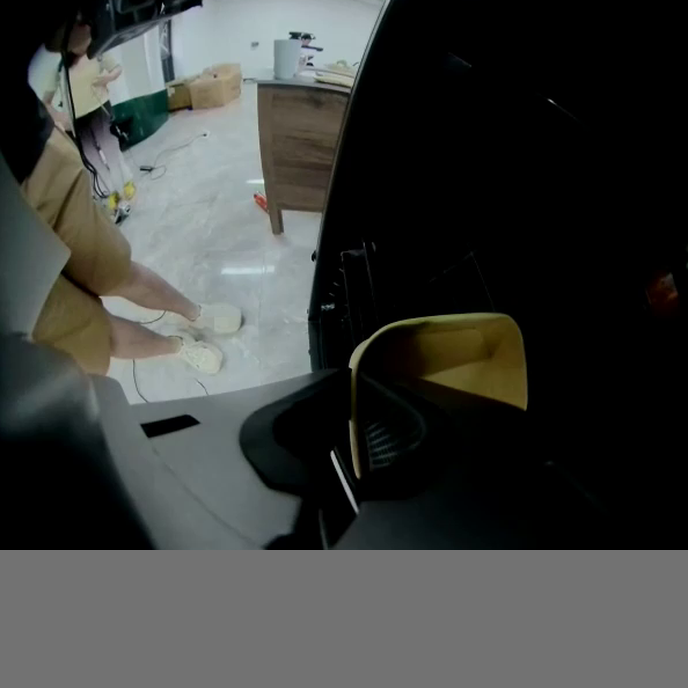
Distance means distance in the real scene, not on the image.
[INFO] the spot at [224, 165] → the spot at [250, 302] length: 1026 millimetres
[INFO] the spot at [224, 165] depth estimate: 999 millimetres
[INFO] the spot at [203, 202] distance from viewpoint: 873 millimetres
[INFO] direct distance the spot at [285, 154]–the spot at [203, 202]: 745 millimetres
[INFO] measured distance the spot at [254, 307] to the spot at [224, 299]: 155 millimetres
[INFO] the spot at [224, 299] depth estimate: 729 millimetres
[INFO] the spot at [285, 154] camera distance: 519 millimetres
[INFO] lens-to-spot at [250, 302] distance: 748 millimetres
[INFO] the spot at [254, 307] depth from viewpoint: 744 millimetres
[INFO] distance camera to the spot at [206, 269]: 754 millimetres
